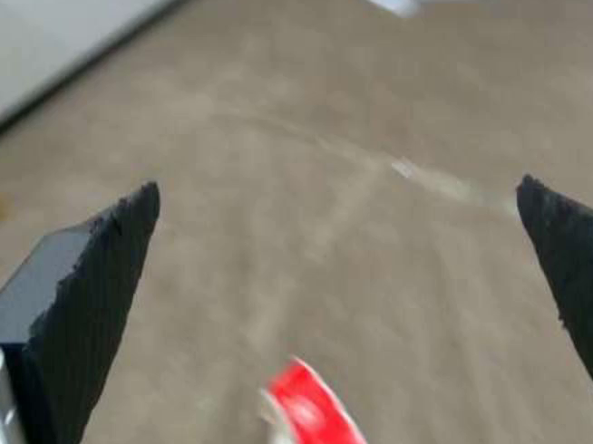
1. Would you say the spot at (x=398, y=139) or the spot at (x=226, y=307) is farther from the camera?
The spot at (x=398, y=139)
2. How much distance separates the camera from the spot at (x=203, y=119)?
Approx. 1.312 m
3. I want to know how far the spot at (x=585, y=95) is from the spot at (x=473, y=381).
Approx. 0.603 m
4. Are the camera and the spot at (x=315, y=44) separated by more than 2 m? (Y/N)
N
